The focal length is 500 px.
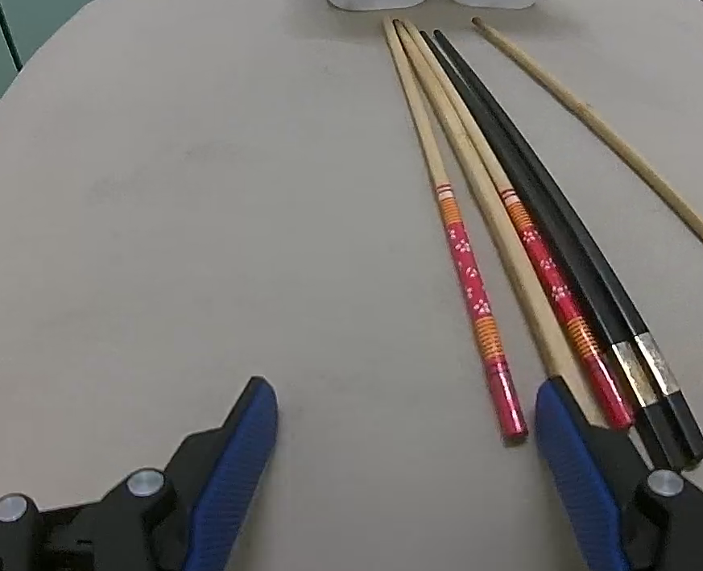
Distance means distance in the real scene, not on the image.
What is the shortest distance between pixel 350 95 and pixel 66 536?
0.187m

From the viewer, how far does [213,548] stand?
0.074 meters

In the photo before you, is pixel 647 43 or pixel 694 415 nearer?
pixel 694 415

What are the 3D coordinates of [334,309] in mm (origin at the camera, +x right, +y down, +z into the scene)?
(-5, 7, 136)

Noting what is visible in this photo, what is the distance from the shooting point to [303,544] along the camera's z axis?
0.099 m

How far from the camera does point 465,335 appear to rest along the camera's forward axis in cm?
12.8

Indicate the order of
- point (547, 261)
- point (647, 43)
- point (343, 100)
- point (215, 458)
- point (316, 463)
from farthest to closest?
point (647, 43)
point (343, 100)
point (547, 261)
point (316, 463)
point (215, 458)

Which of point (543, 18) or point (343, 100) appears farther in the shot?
point (543, 18)

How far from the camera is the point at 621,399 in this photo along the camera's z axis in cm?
10.9

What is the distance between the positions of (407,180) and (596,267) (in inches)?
2.72

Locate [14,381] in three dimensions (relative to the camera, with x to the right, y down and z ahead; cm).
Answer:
(-10.7, 3.1, 12.7)

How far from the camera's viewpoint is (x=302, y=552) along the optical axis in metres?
0.098

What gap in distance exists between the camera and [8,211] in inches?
6.87

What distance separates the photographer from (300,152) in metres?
0.178

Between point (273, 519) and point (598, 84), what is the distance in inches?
8.88

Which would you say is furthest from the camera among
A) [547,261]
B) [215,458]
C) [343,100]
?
[343,100]

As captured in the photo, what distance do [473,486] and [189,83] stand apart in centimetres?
21.1

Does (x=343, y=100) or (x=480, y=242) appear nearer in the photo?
(x=480, y=242)

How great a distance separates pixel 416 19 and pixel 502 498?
0.802 ft

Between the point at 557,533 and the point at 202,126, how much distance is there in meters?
0.190

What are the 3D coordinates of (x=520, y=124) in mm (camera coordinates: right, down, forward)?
(67, -64, 182)

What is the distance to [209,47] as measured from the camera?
0.239 meters

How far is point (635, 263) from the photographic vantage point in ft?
0.451
